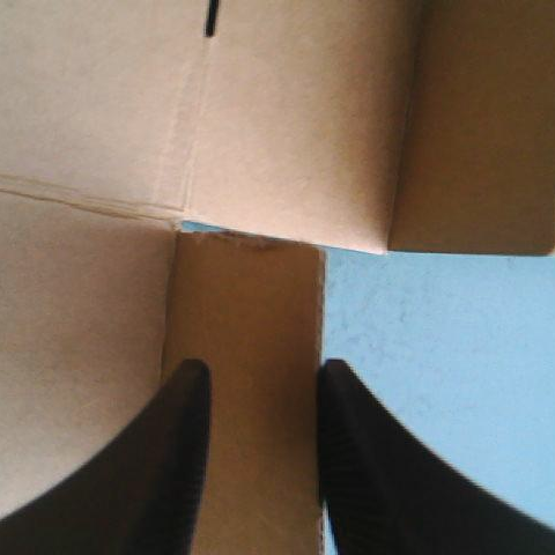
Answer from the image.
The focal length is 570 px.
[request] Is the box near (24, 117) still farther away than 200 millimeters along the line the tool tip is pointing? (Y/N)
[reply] N.
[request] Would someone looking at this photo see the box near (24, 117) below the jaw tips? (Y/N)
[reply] N.
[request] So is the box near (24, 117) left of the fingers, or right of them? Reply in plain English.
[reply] Left, judging by the image.
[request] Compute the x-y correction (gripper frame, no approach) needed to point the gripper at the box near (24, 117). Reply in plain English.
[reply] Move 67 millimeters to the left and 51 millimeters up.
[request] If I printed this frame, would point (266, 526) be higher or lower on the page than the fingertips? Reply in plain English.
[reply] Point (266, 526) is lower in the frame.
